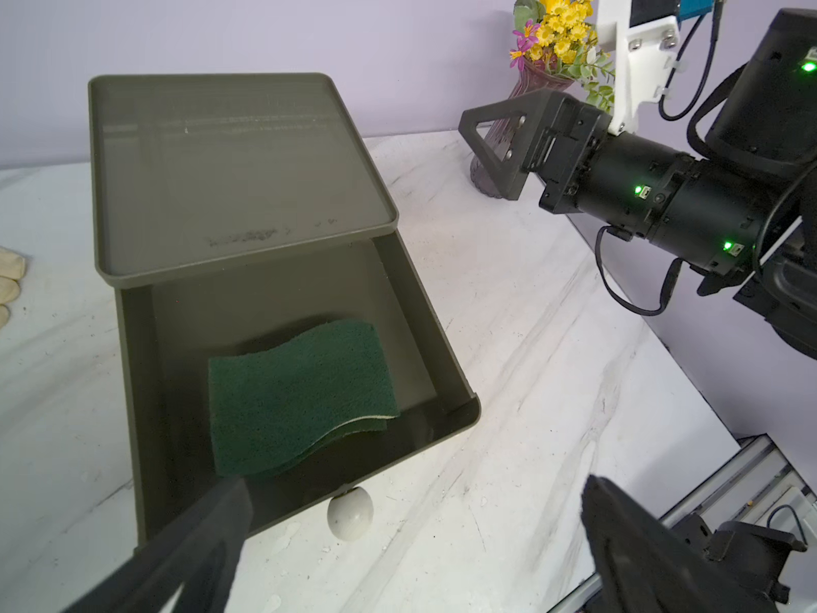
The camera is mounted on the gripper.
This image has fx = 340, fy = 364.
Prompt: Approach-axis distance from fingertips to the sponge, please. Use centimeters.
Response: 10.9 centimeters

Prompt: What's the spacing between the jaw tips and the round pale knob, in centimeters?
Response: 13.7 centimeters

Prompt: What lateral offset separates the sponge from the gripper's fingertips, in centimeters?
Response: 7.2 centimeters to the left

